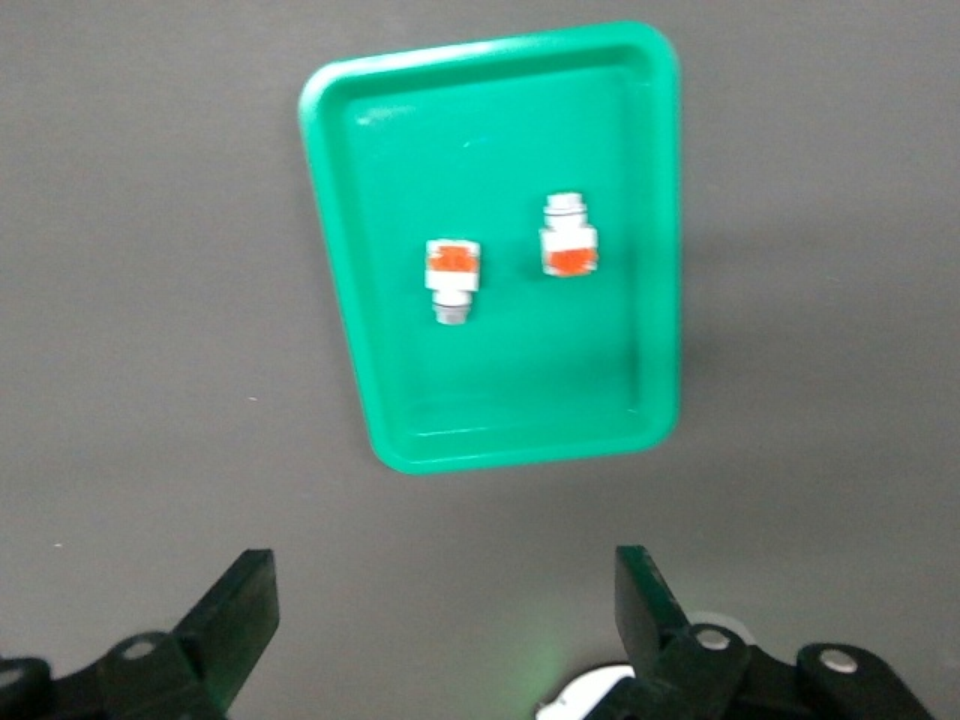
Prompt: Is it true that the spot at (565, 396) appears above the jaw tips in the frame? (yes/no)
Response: Yes.

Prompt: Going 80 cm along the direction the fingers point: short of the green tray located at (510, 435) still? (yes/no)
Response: No.

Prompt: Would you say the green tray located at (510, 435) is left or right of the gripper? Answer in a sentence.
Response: Aligning the TCP with the green tray located at (510, 435) requires a shift to the right.

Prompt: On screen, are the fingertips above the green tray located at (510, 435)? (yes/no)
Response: No.

